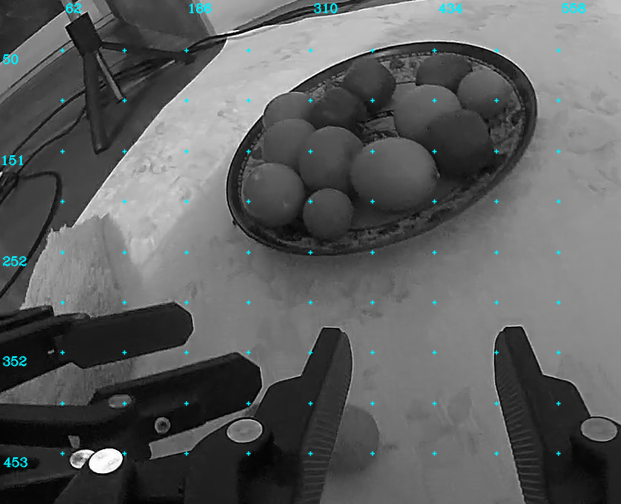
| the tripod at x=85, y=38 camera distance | 47 centimeters |
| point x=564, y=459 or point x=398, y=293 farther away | Point x=398, y=293 |
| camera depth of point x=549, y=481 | 6 centimeters |
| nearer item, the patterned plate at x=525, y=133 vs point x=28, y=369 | Point x=28, y=369 |
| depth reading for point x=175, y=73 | 54 centimeters |
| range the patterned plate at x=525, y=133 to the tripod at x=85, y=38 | 49 centimeters |
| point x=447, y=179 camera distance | 22 centimeters |
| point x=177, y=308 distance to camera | 19 centimeters |
